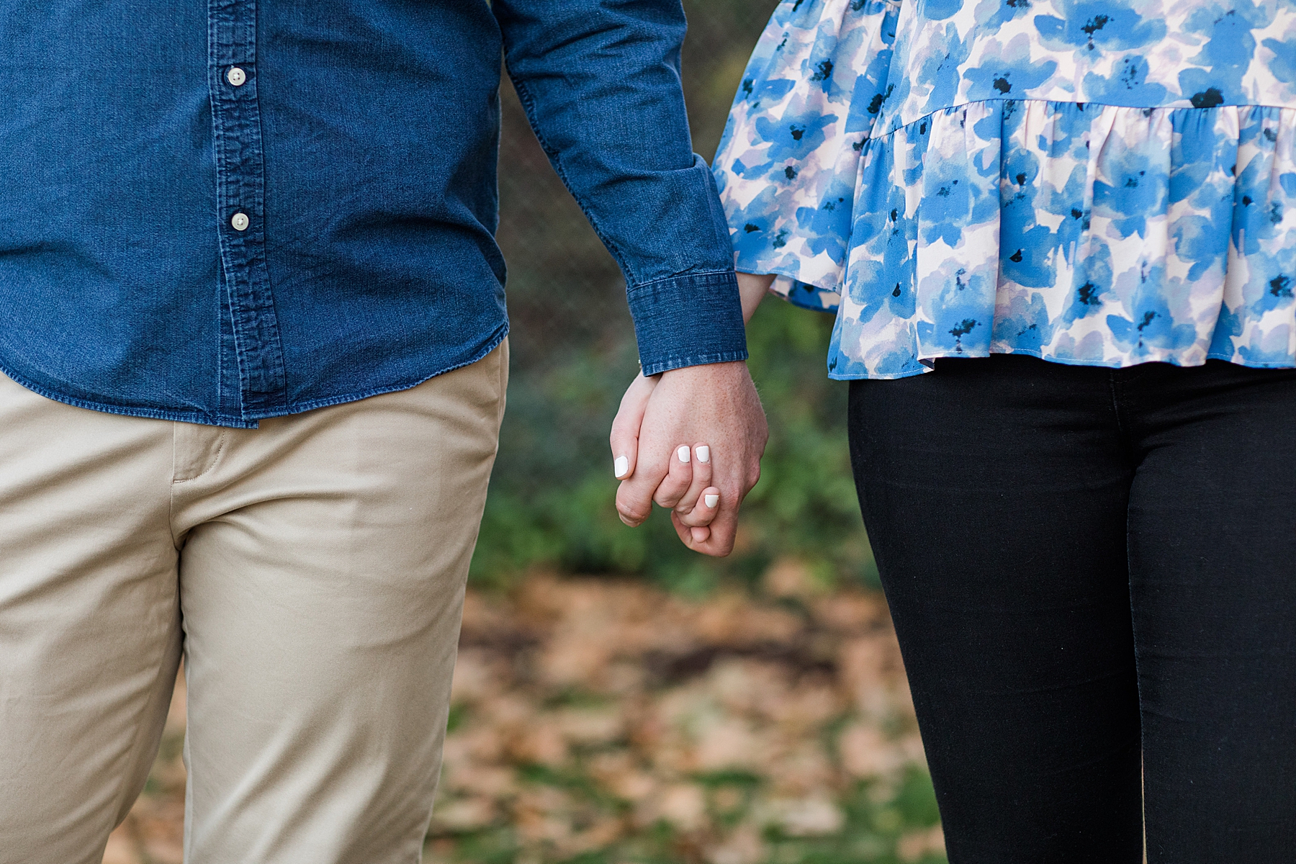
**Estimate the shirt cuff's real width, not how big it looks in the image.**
0.10 m

